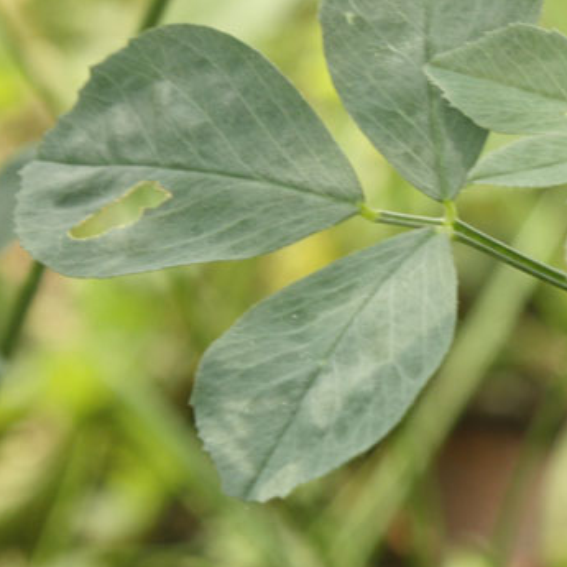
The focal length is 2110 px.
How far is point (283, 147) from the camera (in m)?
0.16
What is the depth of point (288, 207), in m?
0.16
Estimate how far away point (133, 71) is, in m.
0.15
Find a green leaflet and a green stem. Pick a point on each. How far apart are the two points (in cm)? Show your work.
Green leaflet: at (188, 156), depth ≈ 15.4 cm
Green stem: at (551, 275), depth ≈ 14.2 cm
Offset across the image ≈ 2.7 cm
Depth offset = 15.4 - 14.2 = 1.2 cm
Total distance = √(offset across the image² + depth offset²) = √(2.7² + 1.2²) = 3.0 cm
